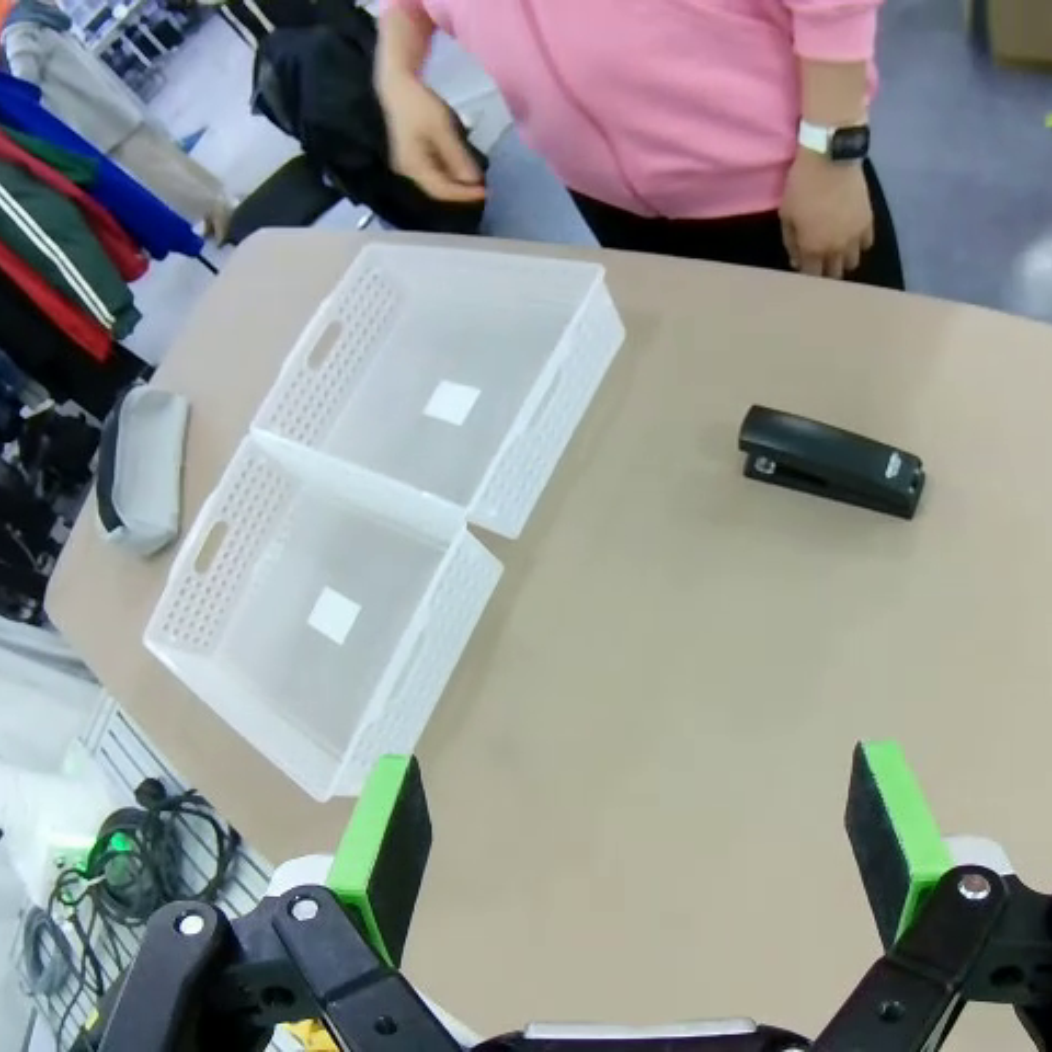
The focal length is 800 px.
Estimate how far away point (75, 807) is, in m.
0.800
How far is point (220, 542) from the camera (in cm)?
66.5
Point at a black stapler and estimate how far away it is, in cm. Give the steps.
Location: (803, 454)
Edge pixels: (738, 437), (923, 486)
Span in the image = sqrt((923 - 738)^2 + (486 - 437)^2) = 191 px
Actual span: about 11.8 cm
Distance = focal length * actual span / span in the image = 800 * 11.8 / 191 = 49.4 cm
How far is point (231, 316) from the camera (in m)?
0.907
